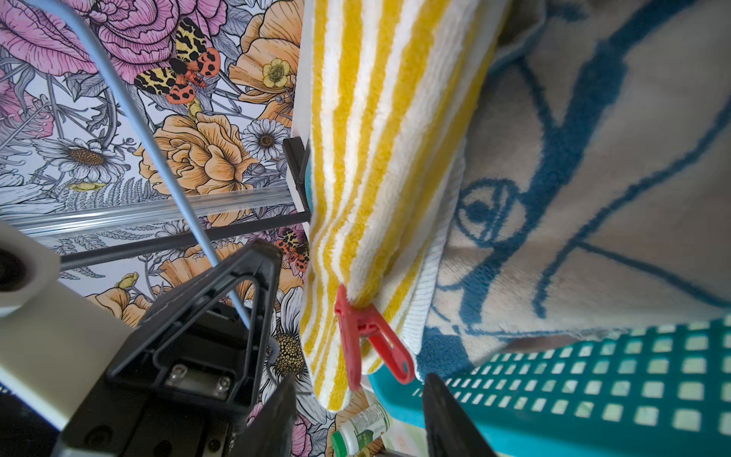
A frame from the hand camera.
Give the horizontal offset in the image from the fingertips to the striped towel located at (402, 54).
1.3 cm right
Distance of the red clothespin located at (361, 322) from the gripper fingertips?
approximately 3.3 cm
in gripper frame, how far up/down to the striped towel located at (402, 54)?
10.0 cm up
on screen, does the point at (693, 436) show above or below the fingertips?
below
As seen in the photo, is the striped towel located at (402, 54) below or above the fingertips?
above
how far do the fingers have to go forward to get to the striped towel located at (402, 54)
approximately 3.4 cm
